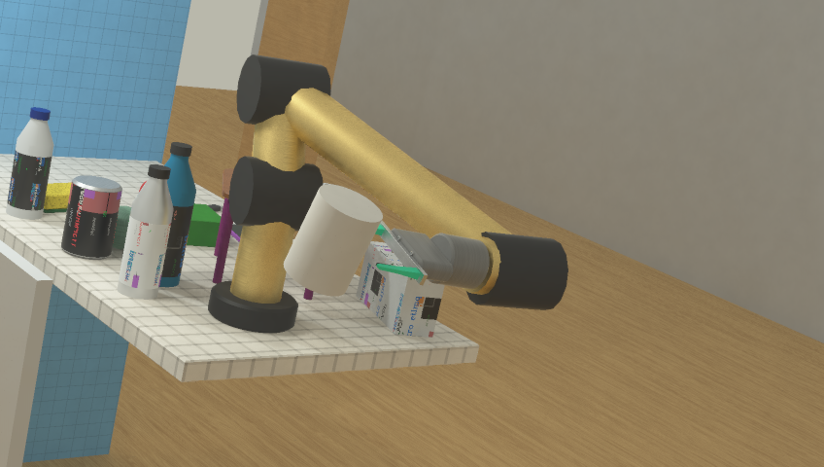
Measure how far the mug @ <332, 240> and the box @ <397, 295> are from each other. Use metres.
Best guess: 0.47 m.

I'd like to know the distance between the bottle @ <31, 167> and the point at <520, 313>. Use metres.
I'd say 2.63 m.

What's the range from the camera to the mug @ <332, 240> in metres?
Roughly 1.70 m from the viewpoint.

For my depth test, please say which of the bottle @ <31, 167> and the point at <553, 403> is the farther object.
Probably the point at <553, 403>.

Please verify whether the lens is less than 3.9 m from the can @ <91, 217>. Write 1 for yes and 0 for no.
1

